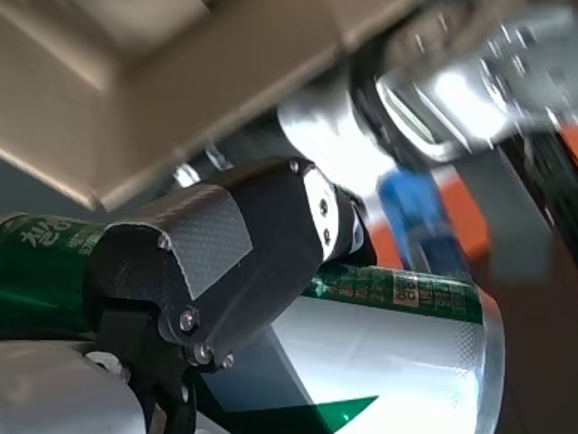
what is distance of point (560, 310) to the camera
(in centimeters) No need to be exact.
224

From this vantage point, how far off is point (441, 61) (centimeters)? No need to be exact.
26

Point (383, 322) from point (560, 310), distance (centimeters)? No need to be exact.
237

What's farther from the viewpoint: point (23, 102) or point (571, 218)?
point (571, 218)

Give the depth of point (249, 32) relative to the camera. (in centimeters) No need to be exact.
31

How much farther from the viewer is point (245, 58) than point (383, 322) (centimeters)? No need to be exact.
17

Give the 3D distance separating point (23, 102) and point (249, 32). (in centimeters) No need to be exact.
12

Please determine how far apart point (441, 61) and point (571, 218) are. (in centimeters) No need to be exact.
25

